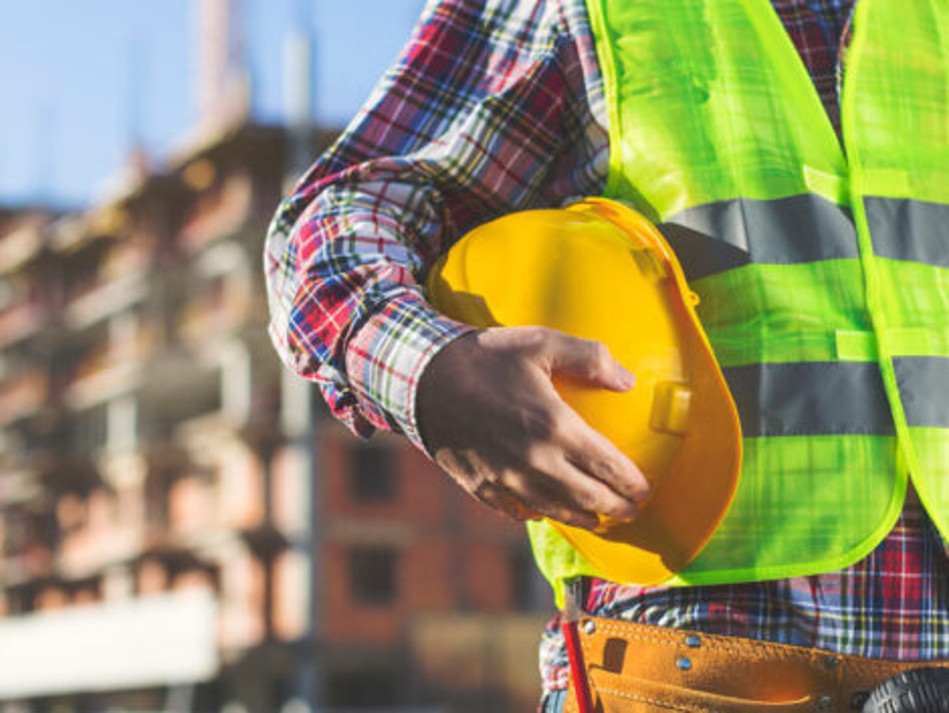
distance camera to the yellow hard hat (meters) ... 1.3
